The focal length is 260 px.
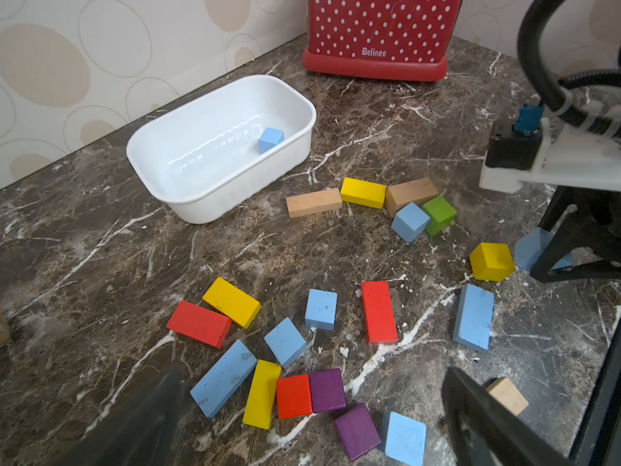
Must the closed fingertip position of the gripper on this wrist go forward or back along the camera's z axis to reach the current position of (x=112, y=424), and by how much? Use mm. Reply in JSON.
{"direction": "back", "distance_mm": 28}

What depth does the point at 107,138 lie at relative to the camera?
1.492 ft

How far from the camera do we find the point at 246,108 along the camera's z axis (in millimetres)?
449

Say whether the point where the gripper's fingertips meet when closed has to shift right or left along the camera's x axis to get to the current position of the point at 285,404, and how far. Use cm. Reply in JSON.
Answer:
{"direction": "left", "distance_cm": 2.3}

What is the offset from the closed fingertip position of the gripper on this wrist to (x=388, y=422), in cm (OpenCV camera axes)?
(6.4, 9.9, 12.3)

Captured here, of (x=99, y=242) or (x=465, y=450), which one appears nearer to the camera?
(x=465, y=450)

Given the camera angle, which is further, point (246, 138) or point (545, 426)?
point (246, 138)

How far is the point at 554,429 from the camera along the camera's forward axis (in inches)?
9.23

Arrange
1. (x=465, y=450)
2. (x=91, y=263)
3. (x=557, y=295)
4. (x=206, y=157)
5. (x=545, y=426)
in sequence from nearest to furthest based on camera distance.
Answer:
(x=465, y=450) → (x=545, y=426) → (x=557, y=295) → (x=91, y=263) → (x=206, y=157)

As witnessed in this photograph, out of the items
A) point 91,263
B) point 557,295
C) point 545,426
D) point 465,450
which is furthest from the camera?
point 91,263

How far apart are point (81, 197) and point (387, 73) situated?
1.791 feet

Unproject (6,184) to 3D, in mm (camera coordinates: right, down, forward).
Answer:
(-502, -75, 433)

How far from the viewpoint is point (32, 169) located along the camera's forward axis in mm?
446

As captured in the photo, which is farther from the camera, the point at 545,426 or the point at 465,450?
the point at 545,426

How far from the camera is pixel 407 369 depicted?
0.861 feet

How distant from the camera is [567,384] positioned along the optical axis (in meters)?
0.25

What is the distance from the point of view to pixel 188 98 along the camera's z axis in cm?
50.8

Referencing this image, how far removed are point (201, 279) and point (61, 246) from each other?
0.20 m

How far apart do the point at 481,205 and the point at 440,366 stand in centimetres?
21.7

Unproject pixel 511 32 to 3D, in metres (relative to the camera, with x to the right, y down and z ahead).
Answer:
(0.439, -0.408, 0.560)

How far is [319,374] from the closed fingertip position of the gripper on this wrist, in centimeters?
15.7

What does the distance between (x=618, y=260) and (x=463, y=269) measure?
5.29 inches

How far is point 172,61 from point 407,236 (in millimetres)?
535

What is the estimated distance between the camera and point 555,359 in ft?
0.86

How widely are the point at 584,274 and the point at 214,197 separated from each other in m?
0.37

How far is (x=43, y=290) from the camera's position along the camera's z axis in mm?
318

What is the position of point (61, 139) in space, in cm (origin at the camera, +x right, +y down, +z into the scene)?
(-43.0, -15.1, 45.3)
